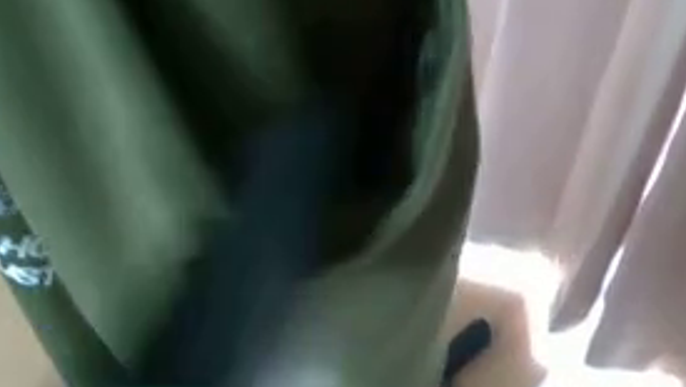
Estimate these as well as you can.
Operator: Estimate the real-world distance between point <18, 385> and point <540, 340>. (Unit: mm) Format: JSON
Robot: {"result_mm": 665}
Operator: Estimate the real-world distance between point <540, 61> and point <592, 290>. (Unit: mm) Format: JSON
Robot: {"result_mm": 306}
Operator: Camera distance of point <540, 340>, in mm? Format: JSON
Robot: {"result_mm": 1028}
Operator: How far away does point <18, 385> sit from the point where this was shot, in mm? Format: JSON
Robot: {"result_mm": 1115}
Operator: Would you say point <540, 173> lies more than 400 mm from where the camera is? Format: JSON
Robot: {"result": true}
